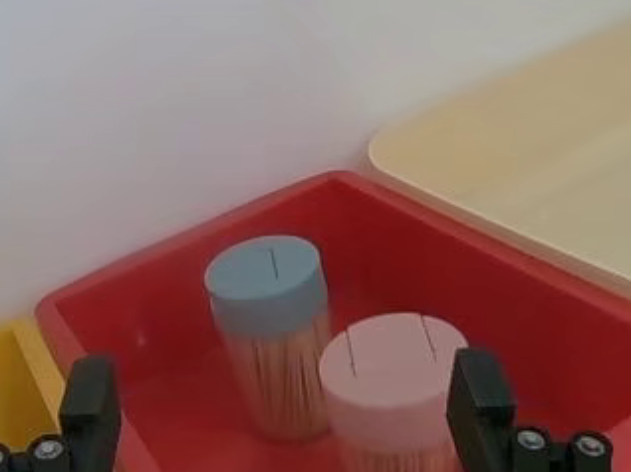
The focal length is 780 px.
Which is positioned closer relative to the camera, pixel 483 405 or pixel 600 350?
pixel 483 405

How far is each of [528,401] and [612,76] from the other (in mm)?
298

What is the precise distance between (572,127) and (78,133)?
335 mm

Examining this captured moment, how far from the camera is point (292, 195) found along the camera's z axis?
0.433 metres

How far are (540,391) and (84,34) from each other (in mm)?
263

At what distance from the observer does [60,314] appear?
14.20 inches

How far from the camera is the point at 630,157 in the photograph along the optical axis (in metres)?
0.555

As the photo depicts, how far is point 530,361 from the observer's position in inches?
13.30

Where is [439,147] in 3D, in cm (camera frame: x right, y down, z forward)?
(7.5, -5.3, 49.3)

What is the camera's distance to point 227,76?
0.414 m

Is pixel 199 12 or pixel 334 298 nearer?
pixel 199 12

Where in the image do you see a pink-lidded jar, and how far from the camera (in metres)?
(393,399), 0.243 metres

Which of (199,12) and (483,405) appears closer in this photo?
(483,405)

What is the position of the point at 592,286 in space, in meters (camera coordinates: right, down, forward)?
(0.107, 0.020, 0.310)

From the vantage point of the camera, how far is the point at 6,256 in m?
0.377

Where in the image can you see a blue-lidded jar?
(268, 320)

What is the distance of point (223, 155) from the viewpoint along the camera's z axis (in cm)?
42.7

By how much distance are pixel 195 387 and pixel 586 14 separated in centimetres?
35.6

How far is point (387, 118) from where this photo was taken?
480 mm
